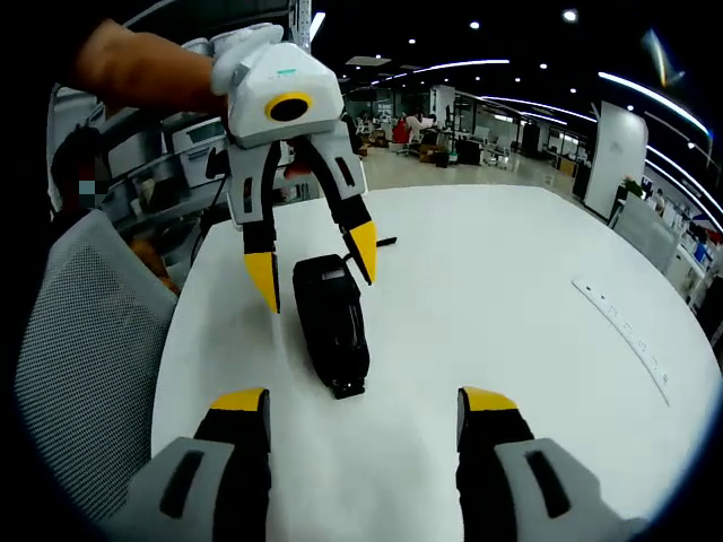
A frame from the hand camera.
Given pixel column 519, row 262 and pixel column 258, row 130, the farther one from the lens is pixel column 519, row 262.
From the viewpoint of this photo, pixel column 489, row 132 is 173.8 inches away.
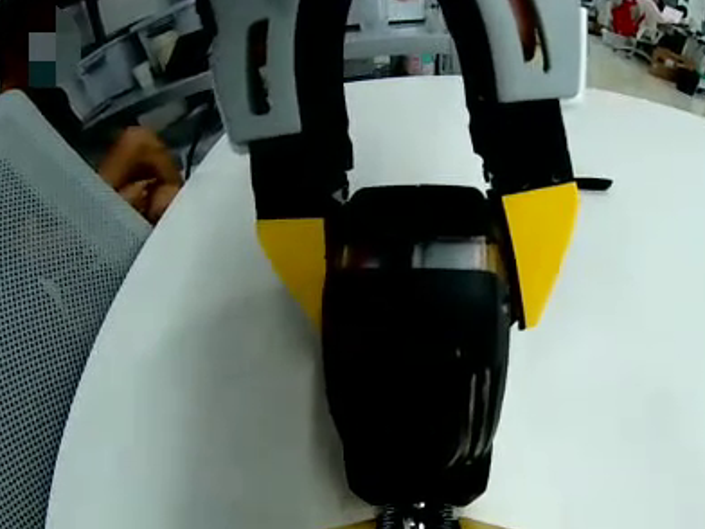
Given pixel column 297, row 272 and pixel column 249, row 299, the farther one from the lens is pixel column 249, row 299.
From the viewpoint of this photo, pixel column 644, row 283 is 6.3 inches away.
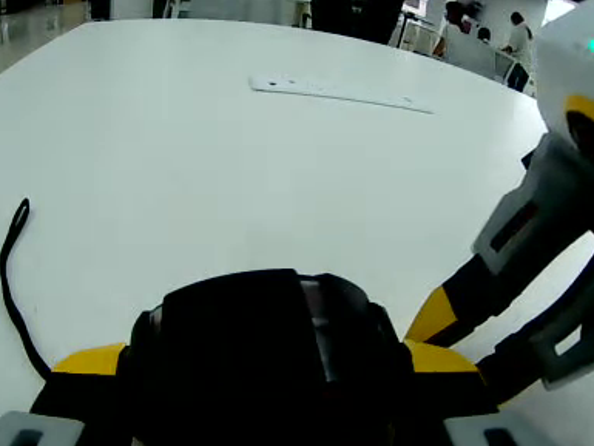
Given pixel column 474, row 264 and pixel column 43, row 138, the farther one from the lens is pixel column 43, row 138.
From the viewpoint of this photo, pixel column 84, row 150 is 9.1 inches away.
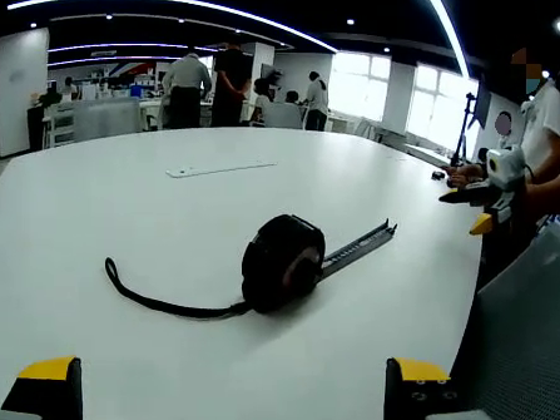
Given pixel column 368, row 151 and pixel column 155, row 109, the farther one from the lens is pixel column 155, row 109.
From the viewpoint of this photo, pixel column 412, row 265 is 14.9 inches away.
